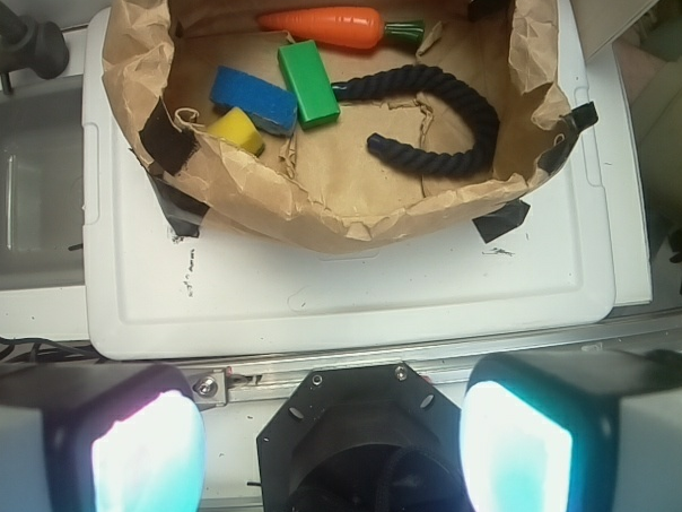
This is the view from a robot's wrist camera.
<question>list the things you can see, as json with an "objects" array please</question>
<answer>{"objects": ["brown paper bag", "carrot", "green block", "blue block", "yellow block", "dark rope", "black tape", "white plastic lid", "grey tray", "gripper fingers"]}</answer>
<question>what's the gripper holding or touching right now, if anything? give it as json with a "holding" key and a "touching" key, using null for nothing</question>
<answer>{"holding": null, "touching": null}</answer>
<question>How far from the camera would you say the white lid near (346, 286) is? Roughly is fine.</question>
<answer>The distance from the camera to the white lid near (346, 286) is 0.29 meters.</answer>
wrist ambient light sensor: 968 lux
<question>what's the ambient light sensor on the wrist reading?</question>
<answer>it's reading 968 lux.</answer>
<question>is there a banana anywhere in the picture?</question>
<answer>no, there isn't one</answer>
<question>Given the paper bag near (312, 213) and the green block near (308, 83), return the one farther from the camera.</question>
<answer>Of the paper bag near (312, 213) and the green block near (308, 83), the camera is farther from the green block.</answer>
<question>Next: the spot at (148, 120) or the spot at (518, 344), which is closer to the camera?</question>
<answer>In this photo, of the spot at (148, 120) and the spot at (518, 344), the one closer to the camera is the spot at (148, 120).</answer>
